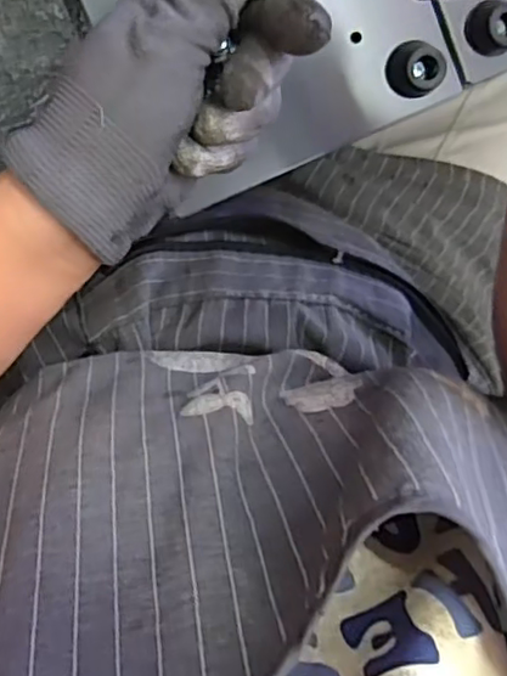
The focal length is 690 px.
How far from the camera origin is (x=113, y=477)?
237 mm

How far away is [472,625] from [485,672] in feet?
0.03

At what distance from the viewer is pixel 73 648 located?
196mm

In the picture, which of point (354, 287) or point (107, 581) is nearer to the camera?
point (107, 581)

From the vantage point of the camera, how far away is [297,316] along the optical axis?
362mm

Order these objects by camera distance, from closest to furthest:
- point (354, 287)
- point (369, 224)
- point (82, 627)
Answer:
1. point (82, 627)
2. point (354, 287)
3. point (369, 224)

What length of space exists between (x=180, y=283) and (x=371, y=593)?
18.4 centimetres

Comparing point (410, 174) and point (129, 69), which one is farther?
point (410, 174)

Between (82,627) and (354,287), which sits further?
(354,287)

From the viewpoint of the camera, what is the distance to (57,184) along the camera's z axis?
217 mm

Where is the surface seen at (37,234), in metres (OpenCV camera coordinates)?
(-0.075, -0.036, 0.231)

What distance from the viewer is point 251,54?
8.82 inches

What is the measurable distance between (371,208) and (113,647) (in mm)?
359

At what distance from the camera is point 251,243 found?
1.275 ft

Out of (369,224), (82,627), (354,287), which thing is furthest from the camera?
(369,224)

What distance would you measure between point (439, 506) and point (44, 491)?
0.387 feet

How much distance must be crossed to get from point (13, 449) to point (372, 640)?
0.419ft

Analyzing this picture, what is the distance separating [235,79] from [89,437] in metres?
0.13

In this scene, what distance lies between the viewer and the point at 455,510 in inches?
7.78

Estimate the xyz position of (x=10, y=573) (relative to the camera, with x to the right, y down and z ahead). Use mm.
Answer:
(-70, 65, 205)

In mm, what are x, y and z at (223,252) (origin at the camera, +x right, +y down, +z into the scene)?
(-17, -48, 377)

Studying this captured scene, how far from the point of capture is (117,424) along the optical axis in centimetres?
25.6

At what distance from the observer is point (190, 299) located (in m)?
0.36
